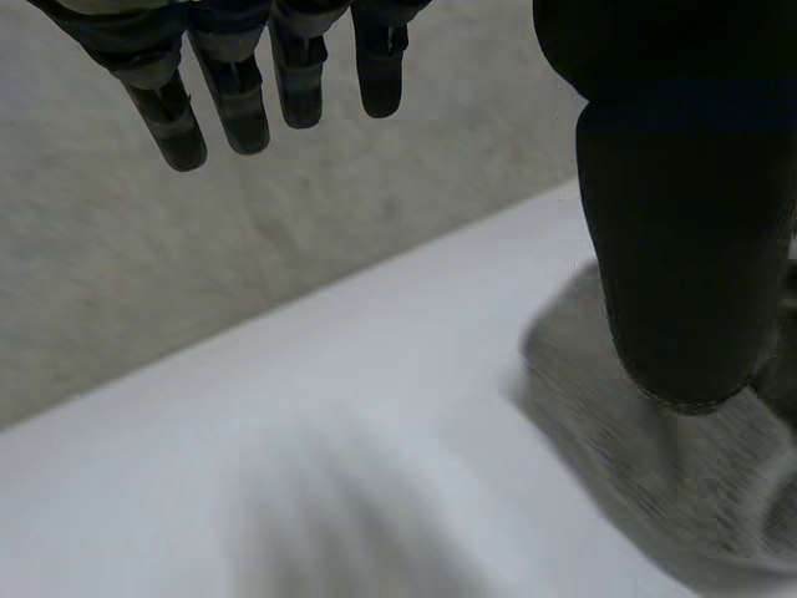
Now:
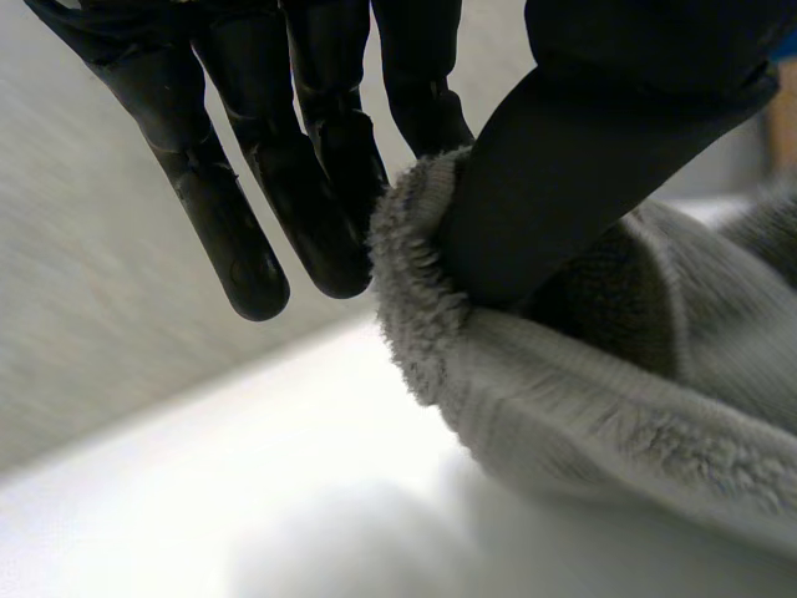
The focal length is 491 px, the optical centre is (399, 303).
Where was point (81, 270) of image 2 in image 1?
[135, 218]
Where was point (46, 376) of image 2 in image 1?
[109, 309]
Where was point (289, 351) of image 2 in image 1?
[313, 292]
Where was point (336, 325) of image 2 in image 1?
[354, 270]
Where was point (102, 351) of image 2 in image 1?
[155, 289]
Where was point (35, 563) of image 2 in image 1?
[129, 452]
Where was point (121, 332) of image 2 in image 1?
[170, 272]
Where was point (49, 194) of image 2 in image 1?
[106, 150]
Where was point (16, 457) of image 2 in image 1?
[89, 376]
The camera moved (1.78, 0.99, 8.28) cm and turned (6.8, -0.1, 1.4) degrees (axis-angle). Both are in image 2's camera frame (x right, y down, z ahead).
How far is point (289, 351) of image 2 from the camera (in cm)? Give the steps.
In image 1: (313, 292)
Lens distortion: small
Without the rotation = (313, 292) rotated by (-6.8, 0.1, -1.4) degrees = (314, 353)
Disparity in x = 314 - 289 = 25 px
Pixels from centre = 314 - 399 = -85 px
Depth = (focal length × move right - pixels from centre × move ahead) / disparity = (491 × 1.78 - (-85) × 8.28) / 25 = (873.98 - (-703.8)) / 25 = 1577.78 / 25 = 63.1 cm
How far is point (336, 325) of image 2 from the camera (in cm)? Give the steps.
In image 1: (354, 270)
Lens distortion: small
Without the rotation = (354, 270) rotated by (-6.8, 0.1, -1.4) degrees = (355, 329)
Disparity in x = 355 - 336 = 19 px
Pixels from centre = 355 - 399 = -44 px
Depth = (focal length × move right - pixels from centre × move ahead) / disparity = (491 × 1.78 - (-44) × 8.28) / 19 = (873.98 - (-364.32)) / 19 = 1238.3 / 19 = 65.2 cm
